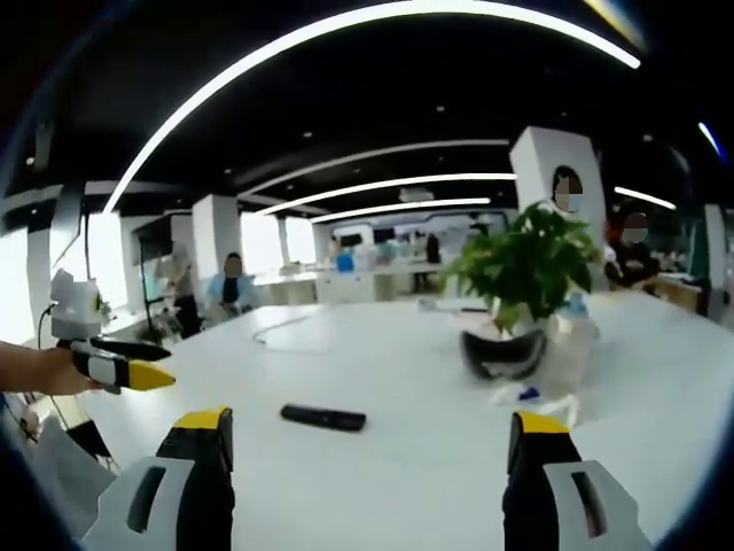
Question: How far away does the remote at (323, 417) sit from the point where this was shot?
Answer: Maybe 34.8 centimetres.

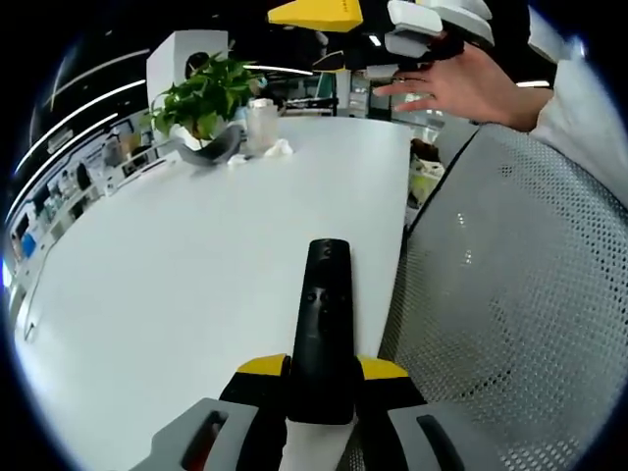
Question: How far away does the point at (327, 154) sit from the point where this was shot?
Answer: Maybe 44.8 centimetres.

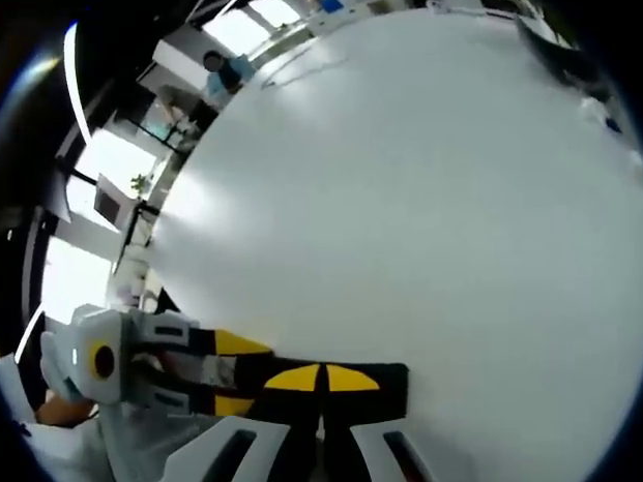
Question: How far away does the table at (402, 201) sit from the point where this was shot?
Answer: Maybe 15.9 centimetres.

